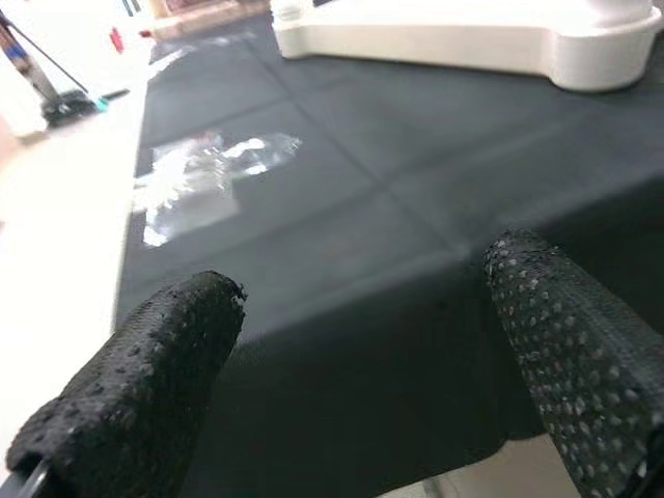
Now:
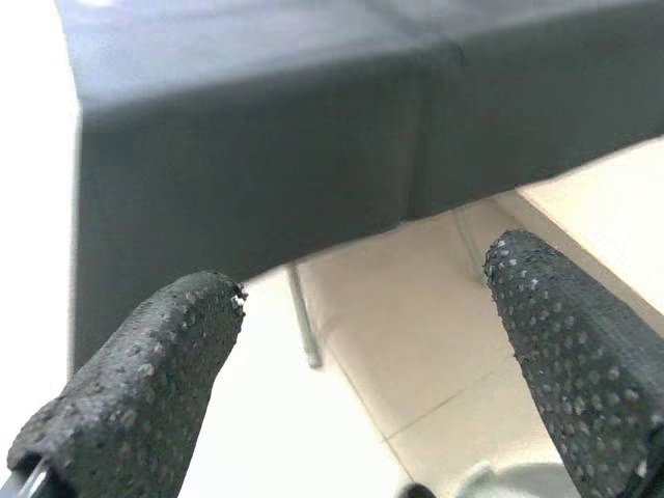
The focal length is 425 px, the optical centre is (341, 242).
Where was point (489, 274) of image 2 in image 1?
on the gripper
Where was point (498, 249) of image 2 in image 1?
on the gripper
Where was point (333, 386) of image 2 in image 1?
out of view
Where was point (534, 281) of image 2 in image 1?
on the gripper
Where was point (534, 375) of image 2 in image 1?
on the gripper
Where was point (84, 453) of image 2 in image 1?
on the gripper
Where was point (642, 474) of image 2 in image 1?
on the gripper
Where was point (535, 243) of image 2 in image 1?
on the gripper
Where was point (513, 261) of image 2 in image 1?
on the gripper
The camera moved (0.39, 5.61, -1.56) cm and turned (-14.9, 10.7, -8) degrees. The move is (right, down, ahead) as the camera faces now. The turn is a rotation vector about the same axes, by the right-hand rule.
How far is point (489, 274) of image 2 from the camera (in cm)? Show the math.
Match in image 1: it moves with the camera, so can't triangulate
Estimated depth: about 9.8 cm
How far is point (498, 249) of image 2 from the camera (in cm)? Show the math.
Match in image 1: it moves with the camera, so can't triangulate
Estimated depth: about 9.5 cm
